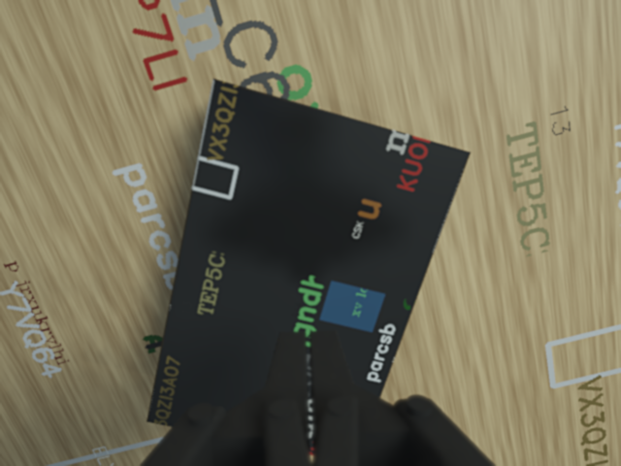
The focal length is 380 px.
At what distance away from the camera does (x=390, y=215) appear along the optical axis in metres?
0.142

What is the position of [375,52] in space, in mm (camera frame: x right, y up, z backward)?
(27, 74, -158)

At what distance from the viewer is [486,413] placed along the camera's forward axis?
0.672 feet

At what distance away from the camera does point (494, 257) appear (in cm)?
18.2

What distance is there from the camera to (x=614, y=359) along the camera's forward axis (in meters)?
0.198

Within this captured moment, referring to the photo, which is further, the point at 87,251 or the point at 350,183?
the point at 87,251

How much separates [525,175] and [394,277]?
8.1 cm

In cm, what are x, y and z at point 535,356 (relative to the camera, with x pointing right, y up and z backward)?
(11.5, -6.3, -19.7)

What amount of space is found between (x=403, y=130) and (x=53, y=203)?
158mm

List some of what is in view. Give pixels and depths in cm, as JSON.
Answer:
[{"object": "box", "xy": [297, 246], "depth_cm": 14.4}]

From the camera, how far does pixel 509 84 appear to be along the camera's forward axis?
6.40 inches

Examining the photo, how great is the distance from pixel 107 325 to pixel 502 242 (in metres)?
0.194

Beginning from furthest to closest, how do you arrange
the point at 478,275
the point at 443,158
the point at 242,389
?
the point at 478,275 → the point at 242,389 → the point at 443,158

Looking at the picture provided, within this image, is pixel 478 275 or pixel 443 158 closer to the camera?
pixel 443 158

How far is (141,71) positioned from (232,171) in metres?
0.065

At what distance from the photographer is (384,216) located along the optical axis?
142 mm

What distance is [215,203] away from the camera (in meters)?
0.139

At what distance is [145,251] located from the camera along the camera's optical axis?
178mm
